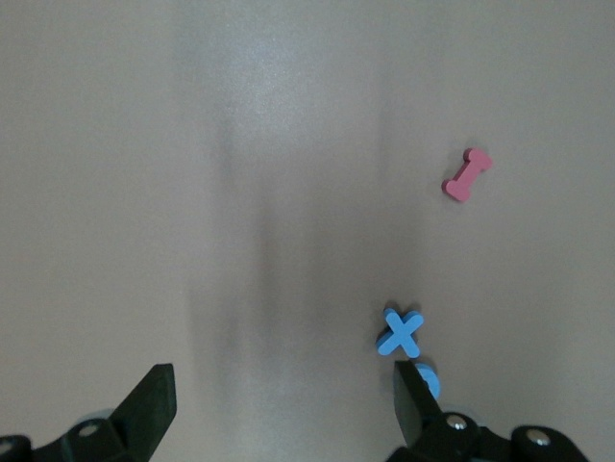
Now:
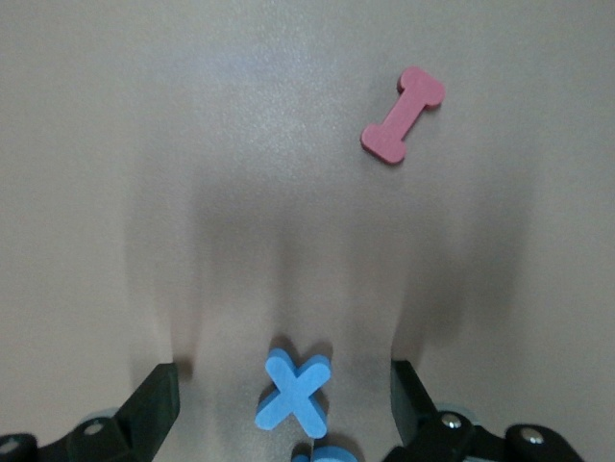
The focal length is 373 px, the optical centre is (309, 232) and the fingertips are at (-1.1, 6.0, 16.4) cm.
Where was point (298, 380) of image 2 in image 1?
[405, 325]
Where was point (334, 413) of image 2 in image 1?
[422, 344]
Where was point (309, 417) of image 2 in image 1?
[410, 346]
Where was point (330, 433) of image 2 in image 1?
[420, 355]
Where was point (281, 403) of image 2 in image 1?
[394, 339]
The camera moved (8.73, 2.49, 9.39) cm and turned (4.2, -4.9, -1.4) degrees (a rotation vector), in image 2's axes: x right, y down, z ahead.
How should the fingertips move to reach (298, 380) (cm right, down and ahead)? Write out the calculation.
Same point in image 1: (405, 325)
Lens distortion: small
Corrected for the turn = (405, 325) rotated by (-4.2, 4.9, 1.4) degrees = (440, 360)
Disparity in x = 440 - 298 = 142 px
Pixels from centre = 440 - 309 = 131 px
Depth = (focal length * move right - pixels from centre * move ahead) / disparity = (373 * 8.73 - 131 * 9.39) / 142 = (3256.29 - 1230.09) / 142 = 2026.2 / 142 = 14.3 cm
Right of the camera = (x - centre x) * depth / focal length = (298 - 309) * 14.3 / 373 = -0.4 cm
Down from the camera = (y - centre y) * depth / focal length = (380 - 232) * 14.3 / 373 = 5.7 cm
Offset = (right, down, depth) - fingertips = (-0.4, 5.7, 14.3) - (-1.1, 6.0, 16.4) = (0.7, -0.3, -2.1) cm
Would closing now pinch that exact spot? yes
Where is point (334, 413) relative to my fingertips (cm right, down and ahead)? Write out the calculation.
Same point in image 1: (422, 344)
Lens distortion: small
Corrected for the turn = (422, 344) rotated by (-4.2, 4.9, 1.4) degrees = (458, 382)
Disparity in x = 458 - 334 = 124 px
Pixels from centre = 458 - 309 = 149 px
Depth = (focal length * move right - pixels from centre * move ahead) / disparity = (373 * 8.73 - 149 * 9.39) / 124 = (3256.29 - 1399.11) / 124 = 1857.18 / 124 = 15.0 cm
Right of the camera = (x - centre x) * depth / focal length = (334 - 309) * 15.0 / 373 = 1.0 cm
Down from the camera = (y - centre y) * depth / focal length = (413 - 232) * 15.0 / 373 = 7.3 cm
Offset = (right, down, depth) - fingertips = (1.0, 7.3, 15.0) - (-1.1, 6.0, 16.4) = (2.1, 1.3, -1.4) cm
Would closing now pinch that exact spot? maybe
